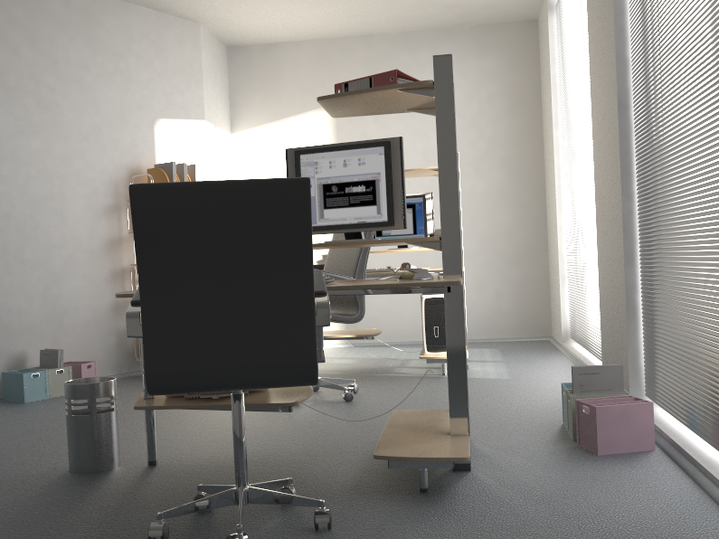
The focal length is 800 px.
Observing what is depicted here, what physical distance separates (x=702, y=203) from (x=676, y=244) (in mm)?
392

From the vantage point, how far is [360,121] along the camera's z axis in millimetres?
7745

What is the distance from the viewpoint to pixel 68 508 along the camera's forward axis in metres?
2.77

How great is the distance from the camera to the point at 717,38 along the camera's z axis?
262 cm

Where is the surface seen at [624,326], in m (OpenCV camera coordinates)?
(1.32, 0.28, 4.02)

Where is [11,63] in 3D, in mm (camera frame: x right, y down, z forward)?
(-2429, -1435, 5586)

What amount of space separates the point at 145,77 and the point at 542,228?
379 cm

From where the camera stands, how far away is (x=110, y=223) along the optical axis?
6.23 meters

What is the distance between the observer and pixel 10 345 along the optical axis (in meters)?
5.49

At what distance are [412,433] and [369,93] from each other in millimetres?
1326

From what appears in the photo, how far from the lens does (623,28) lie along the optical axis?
395cm

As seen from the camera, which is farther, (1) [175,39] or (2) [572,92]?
(1) [175,39]

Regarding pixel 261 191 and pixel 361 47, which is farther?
pixel 361 47

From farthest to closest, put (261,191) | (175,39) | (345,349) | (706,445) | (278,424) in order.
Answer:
1. (345,349)
2. (175,39)
3. (278,424)
4. (706,445)
5. (261,191)

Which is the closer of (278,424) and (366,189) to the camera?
(366,189)

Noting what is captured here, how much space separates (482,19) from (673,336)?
4.84m

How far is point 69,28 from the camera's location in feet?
19.6

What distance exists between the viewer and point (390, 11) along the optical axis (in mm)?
7049

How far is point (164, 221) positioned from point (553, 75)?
5255mm

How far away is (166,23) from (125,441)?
13.7 ft

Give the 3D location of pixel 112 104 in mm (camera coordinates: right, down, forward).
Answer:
(-1939, -1296, 6293)

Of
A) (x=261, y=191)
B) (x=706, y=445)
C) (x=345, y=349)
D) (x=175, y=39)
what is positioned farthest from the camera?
(x=345, y=349)

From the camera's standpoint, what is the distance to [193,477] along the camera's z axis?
10.2ft
